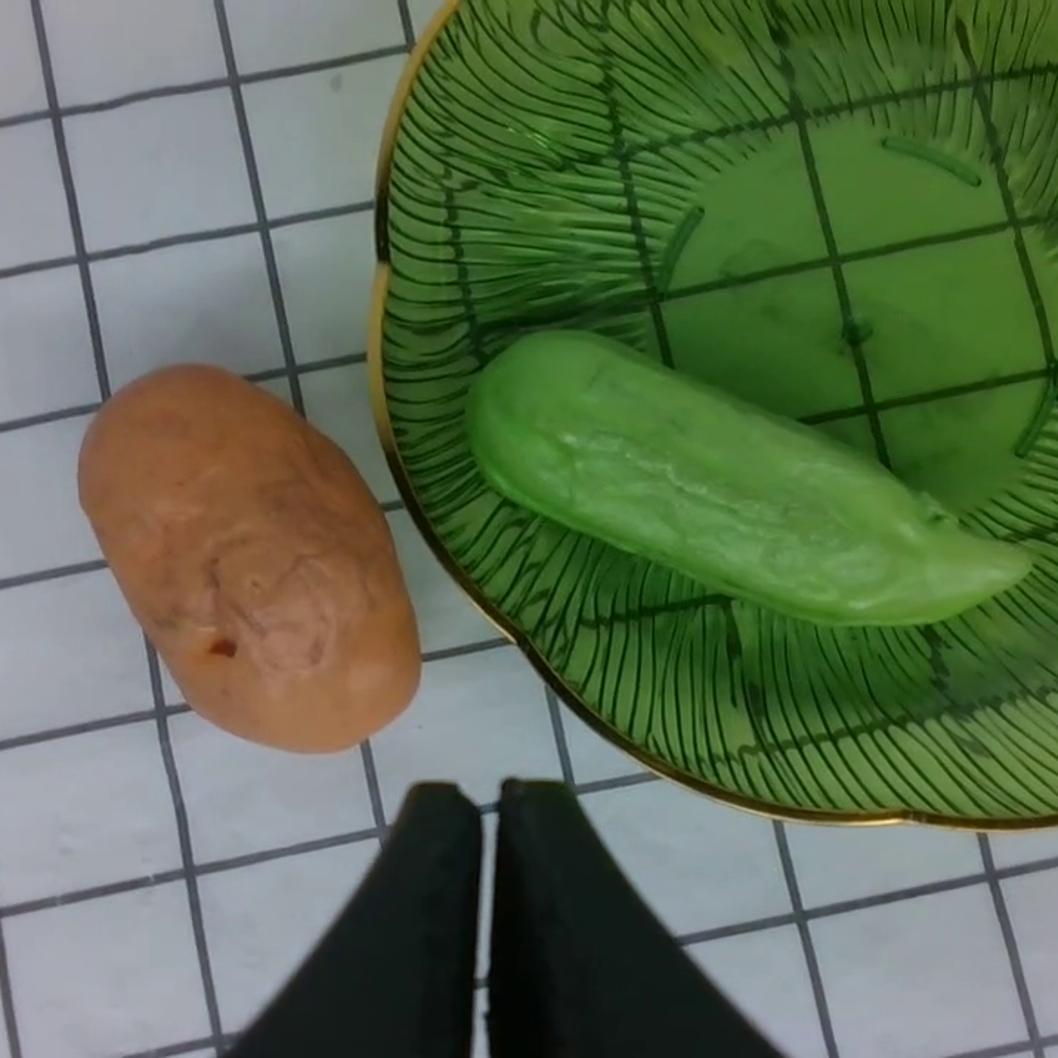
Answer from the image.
If the two vertical halves of the frame changed places, would the potato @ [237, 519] be found to the right of the centre line? yes
Should the operator aim the camera further left or right to push the potato out of the frame sooner? right
